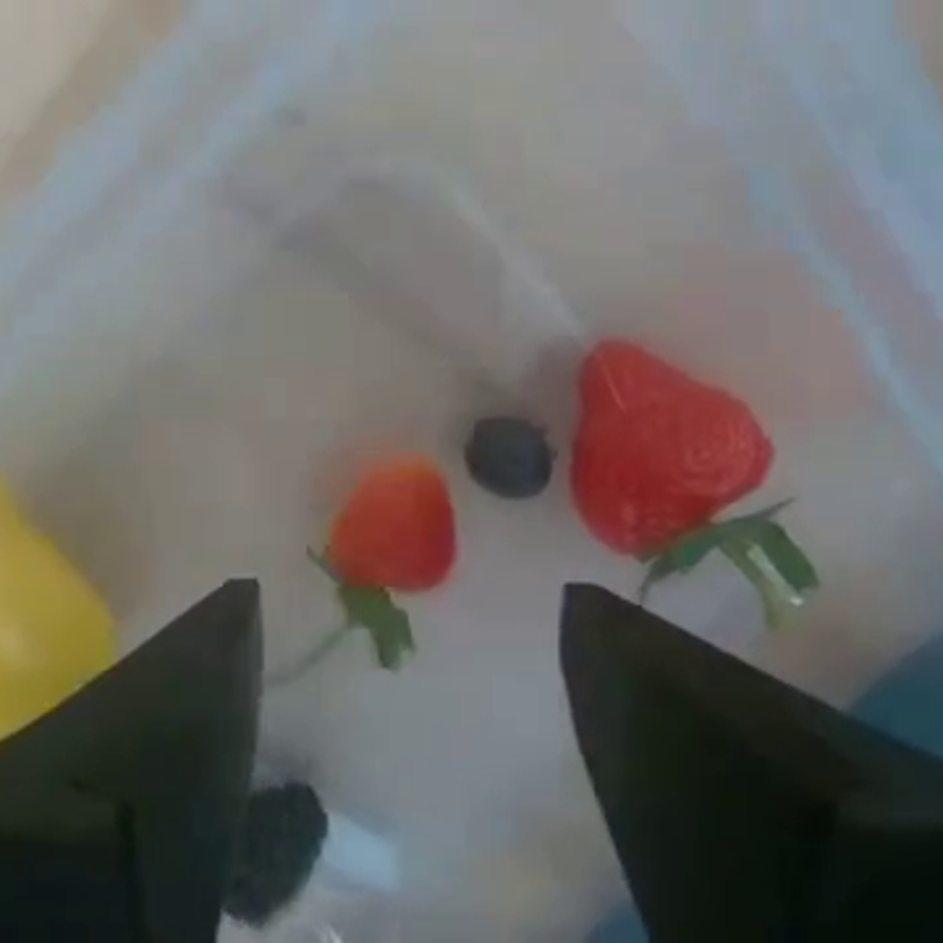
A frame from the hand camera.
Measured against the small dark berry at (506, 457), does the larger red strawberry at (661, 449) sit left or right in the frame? right
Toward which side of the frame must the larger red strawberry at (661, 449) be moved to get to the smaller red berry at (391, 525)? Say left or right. left
